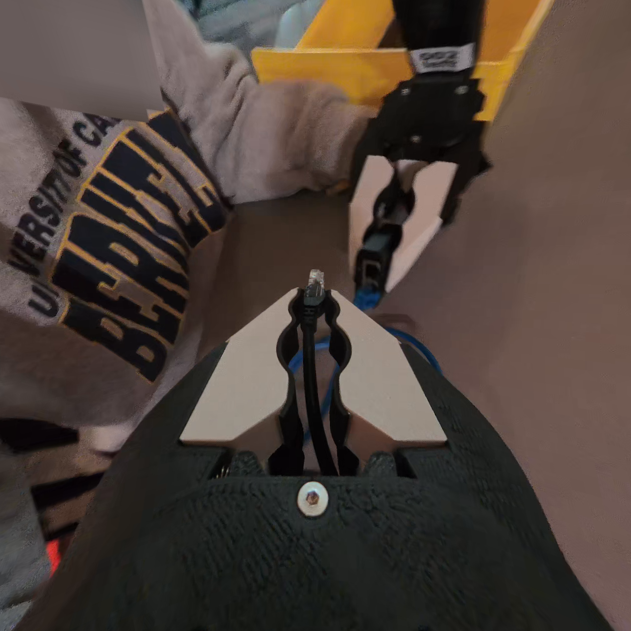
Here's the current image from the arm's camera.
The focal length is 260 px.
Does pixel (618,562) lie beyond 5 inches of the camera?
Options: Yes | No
Yes
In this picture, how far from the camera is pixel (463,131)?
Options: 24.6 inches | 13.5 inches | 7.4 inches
7.4 inches
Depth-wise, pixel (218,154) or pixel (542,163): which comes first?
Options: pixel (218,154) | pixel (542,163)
pixel (542,163)
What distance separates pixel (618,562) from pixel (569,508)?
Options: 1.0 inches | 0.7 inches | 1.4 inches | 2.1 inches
1.4 inches
